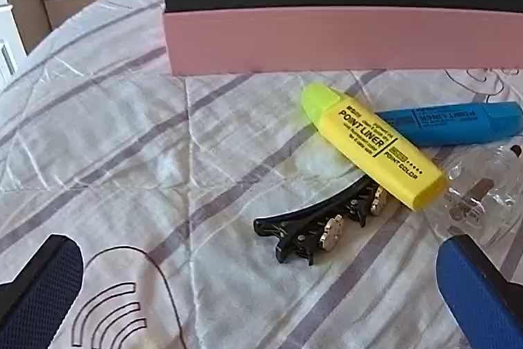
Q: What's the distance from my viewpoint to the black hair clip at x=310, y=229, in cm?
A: 17.6 cm
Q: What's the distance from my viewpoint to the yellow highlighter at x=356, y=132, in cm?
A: 20.4 cm
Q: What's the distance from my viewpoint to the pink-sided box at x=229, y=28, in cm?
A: 26.1 cm
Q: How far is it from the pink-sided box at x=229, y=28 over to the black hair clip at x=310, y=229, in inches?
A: 5.4 in
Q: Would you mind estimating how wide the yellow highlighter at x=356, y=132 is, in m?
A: 0.025 m
